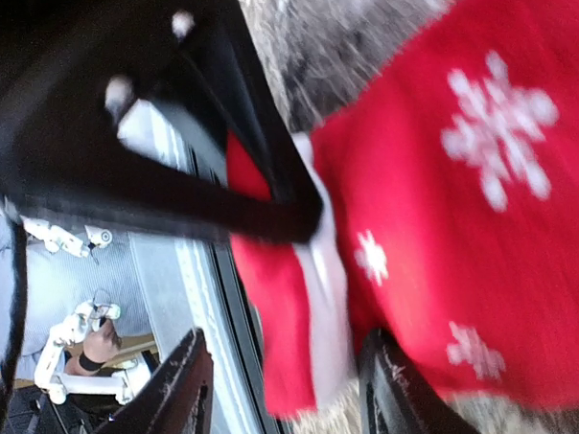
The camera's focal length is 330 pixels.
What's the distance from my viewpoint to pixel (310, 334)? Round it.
It's 3 in away.

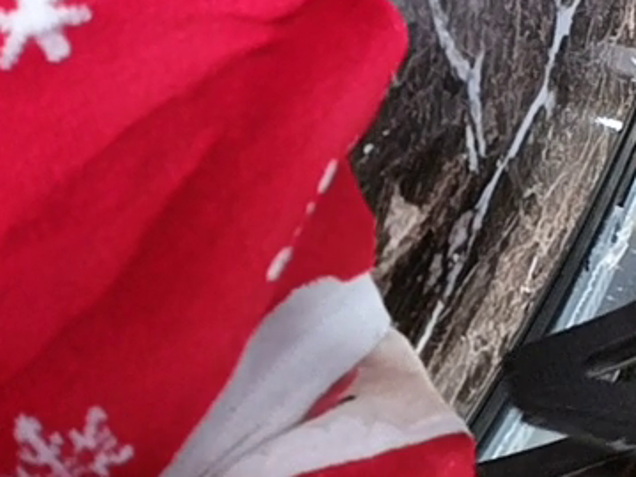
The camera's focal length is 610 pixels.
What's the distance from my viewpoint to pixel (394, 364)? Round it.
It's 4 in away.

